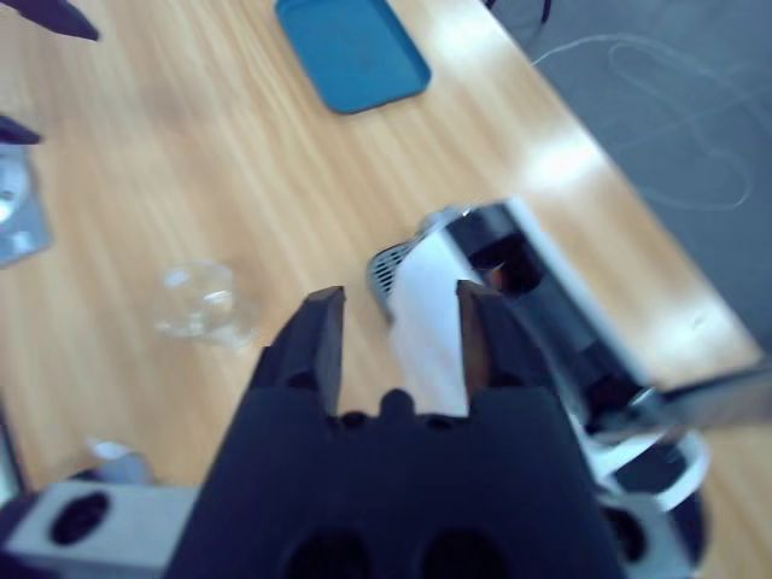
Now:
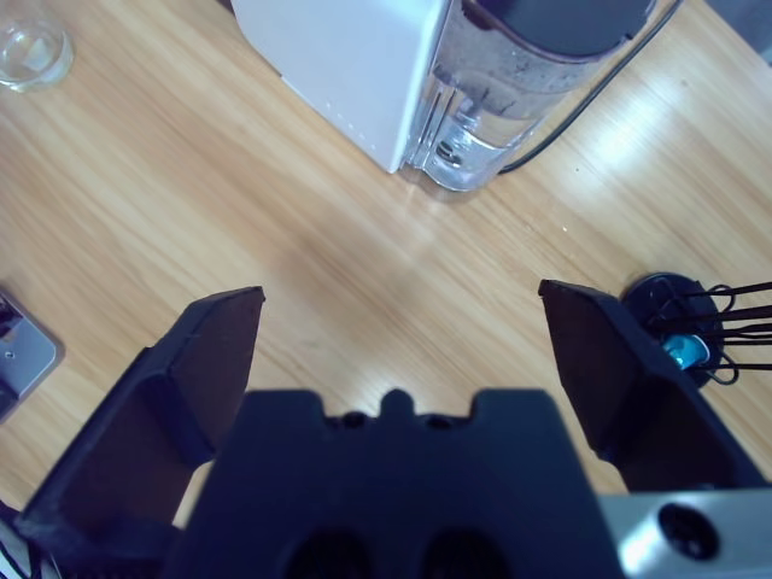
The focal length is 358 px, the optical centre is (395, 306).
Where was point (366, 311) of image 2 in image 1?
out of view
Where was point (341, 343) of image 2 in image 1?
out of view
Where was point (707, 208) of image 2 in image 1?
out of view
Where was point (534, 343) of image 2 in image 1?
out of view
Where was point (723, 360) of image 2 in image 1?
out of view
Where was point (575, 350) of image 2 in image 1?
on the gripper
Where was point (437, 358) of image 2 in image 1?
out of view
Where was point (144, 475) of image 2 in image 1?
on the gripper
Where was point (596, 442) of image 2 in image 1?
on the gripper
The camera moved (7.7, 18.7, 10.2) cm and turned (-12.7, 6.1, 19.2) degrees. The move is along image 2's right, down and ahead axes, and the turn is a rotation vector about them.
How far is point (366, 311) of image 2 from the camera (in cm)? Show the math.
Same point in image 1: out of view, so can't triangulate
Depth ~ 29.3 cm
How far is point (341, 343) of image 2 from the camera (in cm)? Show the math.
Same point in image 1: out of view, so can't triangulate
Depth ~ 28.7 cm
